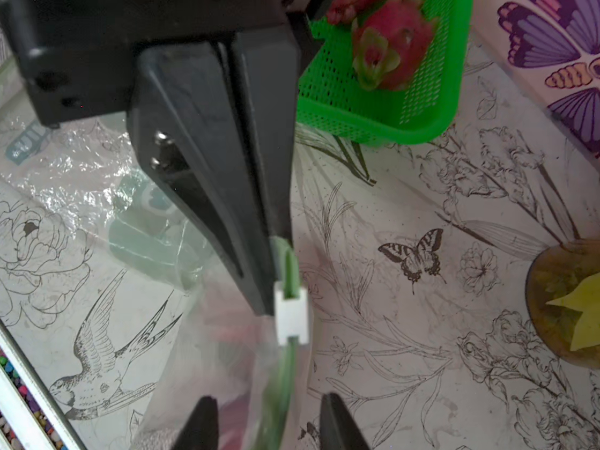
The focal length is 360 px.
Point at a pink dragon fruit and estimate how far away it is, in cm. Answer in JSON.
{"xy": [393, 37], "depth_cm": 41.4}
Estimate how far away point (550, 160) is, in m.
0.514
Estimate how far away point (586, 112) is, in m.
0.521
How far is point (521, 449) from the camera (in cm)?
41.6
